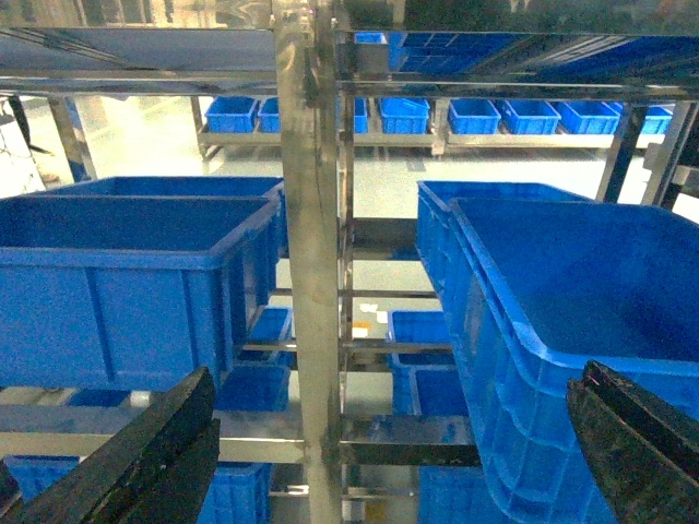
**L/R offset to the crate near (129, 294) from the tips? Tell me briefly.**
Estimate: 24.9 centimeters to the left.

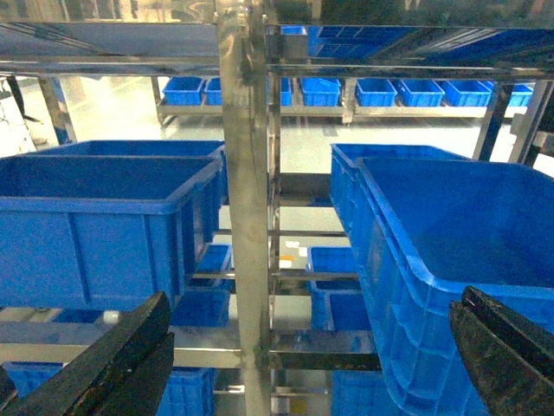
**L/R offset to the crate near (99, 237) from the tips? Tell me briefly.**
Estimate: 25.5 centimeters to the left.

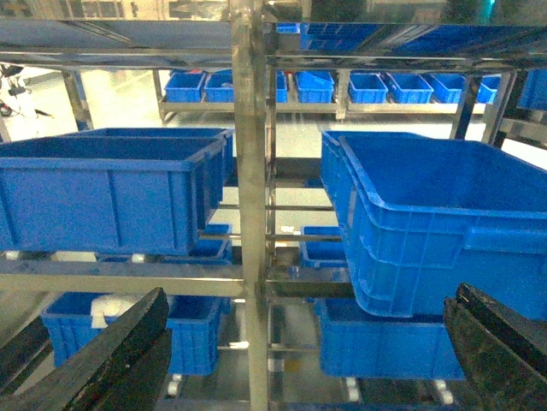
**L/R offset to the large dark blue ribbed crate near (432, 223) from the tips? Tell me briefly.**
Estimate: 17.0 centimeters to the right.

